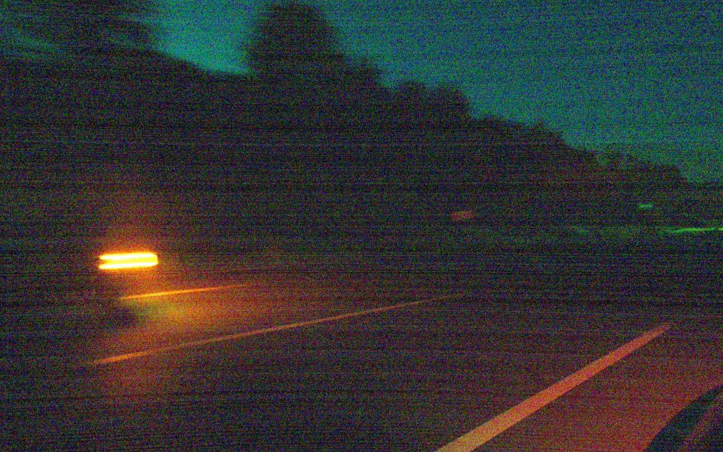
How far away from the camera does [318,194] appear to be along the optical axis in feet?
81.4

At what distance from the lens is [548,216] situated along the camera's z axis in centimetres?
3986

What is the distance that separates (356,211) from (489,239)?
25.9ft

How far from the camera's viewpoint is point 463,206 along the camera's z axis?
112 feet

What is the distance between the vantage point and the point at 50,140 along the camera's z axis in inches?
679

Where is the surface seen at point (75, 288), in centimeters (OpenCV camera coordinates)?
(-399, 84, 567)

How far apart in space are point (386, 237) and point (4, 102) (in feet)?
57.1

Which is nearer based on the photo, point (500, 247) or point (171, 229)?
point (171, 229)

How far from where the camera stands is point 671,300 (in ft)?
27.0

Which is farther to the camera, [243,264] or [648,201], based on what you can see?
[648,201]

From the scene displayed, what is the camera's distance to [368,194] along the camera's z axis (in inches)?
1079

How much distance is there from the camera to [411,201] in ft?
98.9

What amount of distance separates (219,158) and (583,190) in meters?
39.2

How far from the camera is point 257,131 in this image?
25692mm

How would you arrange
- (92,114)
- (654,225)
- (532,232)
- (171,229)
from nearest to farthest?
(171,229), (92,114), (532,232), (654,225)

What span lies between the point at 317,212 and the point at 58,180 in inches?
474

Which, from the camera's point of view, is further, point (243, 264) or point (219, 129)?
point (219, 129)

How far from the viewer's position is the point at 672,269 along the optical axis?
13449 mm

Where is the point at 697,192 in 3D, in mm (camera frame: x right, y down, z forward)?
(50334, -4850, 64971)

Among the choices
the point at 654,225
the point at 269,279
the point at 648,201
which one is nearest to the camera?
the point at 269,279

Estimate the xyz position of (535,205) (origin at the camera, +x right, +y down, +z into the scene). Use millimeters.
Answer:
(16637, -1882, 40914)

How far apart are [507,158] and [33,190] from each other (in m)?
37.0

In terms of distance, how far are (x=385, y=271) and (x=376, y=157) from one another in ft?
65.2
